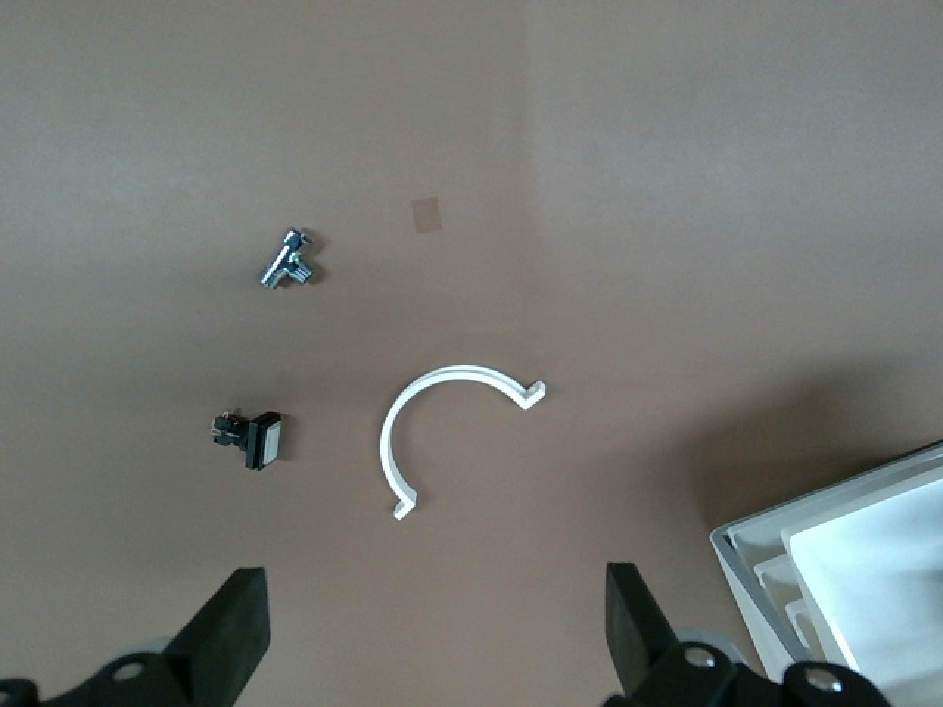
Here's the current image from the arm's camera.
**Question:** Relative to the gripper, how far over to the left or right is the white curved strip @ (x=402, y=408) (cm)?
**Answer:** 6.2 centimetres left

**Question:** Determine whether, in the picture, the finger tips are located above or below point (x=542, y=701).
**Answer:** above

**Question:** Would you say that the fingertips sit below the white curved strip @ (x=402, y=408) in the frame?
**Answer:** yes

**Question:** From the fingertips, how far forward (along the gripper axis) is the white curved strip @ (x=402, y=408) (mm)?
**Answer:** 399 millimetres

